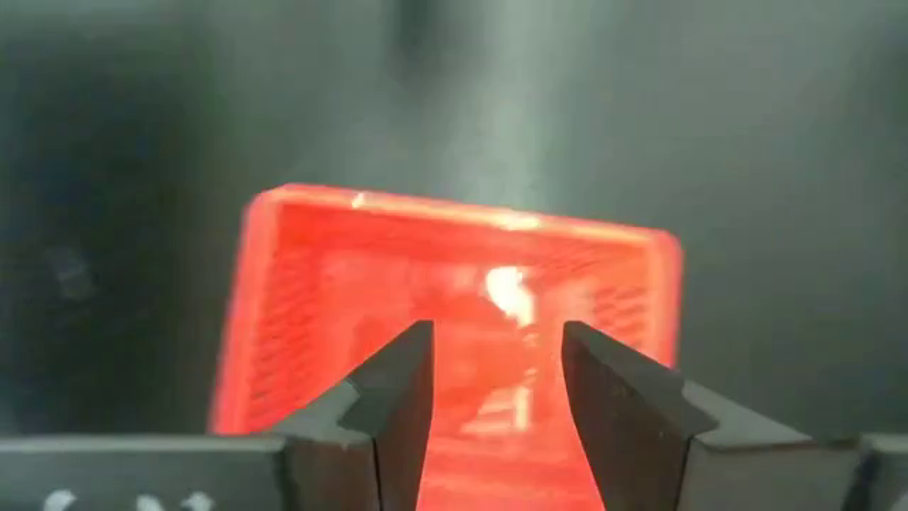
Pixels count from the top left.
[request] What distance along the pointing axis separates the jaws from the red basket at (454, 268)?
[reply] 4.8 inches.
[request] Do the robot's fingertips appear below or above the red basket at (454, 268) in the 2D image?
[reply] Below.
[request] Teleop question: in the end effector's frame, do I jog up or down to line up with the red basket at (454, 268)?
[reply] Down.
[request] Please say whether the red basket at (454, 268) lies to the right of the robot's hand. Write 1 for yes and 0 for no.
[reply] 0
